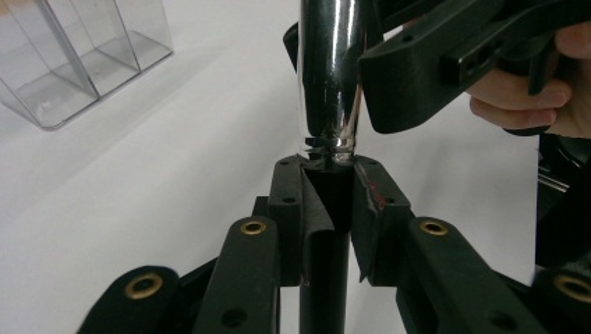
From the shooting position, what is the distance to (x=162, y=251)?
17.7 centimetres

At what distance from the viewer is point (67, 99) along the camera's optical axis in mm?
216

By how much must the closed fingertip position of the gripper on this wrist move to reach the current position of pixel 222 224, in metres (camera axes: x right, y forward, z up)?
(-0.056, 0.077, -0.029)

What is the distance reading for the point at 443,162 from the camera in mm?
242

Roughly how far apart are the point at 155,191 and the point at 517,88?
0.218 meters

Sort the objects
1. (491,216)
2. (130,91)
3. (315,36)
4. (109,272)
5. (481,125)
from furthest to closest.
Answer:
1. (481,125)
2. (130,91)
3. (491,216)
4. (109,272)
5. (315,36)

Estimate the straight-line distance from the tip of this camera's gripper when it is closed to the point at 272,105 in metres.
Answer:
0.160

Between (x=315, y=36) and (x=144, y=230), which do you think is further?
(x=144, y=230)

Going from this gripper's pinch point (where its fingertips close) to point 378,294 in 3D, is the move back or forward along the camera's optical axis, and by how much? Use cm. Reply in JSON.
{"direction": "forward", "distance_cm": 6.2}

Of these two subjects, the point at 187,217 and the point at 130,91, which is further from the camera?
the point at 130,91

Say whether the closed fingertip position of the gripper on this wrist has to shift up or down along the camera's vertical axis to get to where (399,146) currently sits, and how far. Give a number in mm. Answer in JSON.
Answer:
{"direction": "up", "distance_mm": 24}

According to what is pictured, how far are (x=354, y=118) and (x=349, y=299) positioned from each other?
12.8cm

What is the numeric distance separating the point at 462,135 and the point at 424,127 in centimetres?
3.3

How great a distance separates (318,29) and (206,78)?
0.714 feet

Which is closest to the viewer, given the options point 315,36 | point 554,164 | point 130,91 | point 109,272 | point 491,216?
point 315,36

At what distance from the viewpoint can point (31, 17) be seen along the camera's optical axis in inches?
6.88

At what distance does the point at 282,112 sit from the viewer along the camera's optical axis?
0.255 metres

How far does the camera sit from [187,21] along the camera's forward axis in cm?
31.9

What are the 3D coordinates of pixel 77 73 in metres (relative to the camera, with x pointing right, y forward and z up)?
(-0.155, 0.213, 0.067)

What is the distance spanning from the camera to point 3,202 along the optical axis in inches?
7.24

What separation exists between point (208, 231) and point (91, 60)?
6.04 inches

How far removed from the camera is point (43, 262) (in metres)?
0.166

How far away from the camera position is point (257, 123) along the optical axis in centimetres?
24.4

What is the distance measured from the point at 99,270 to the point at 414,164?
22.2cm

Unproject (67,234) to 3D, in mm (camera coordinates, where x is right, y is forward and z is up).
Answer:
(-135, 177, -40)

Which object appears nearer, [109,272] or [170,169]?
[109,272]

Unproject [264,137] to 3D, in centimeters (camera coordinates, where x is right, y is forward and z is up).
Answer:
(-2.5, 23.7, 2.4)
